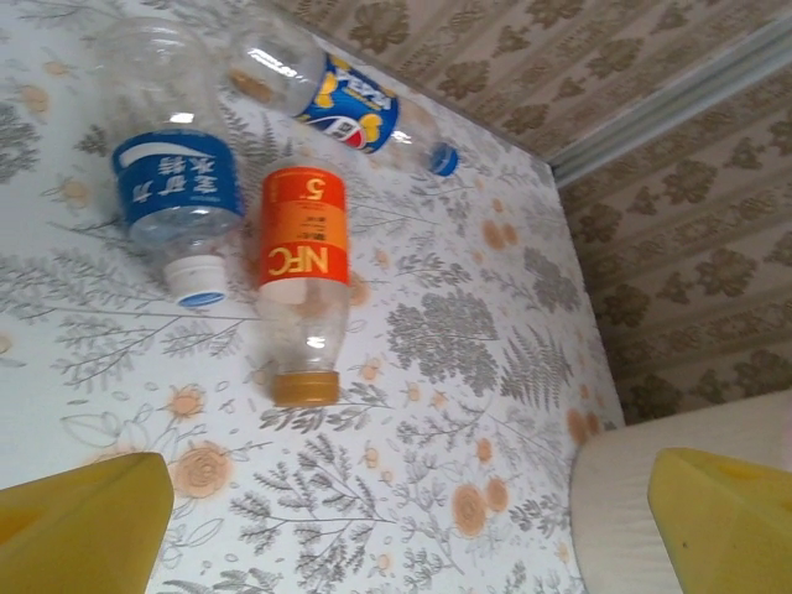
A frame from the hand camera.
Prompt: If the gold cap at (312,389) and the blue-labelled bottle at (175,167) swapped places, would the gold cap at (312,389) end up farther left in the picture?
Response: Yes

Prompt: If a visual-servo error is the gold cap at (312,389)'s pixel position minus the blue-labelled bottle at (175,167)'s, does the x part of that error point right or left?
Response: Right

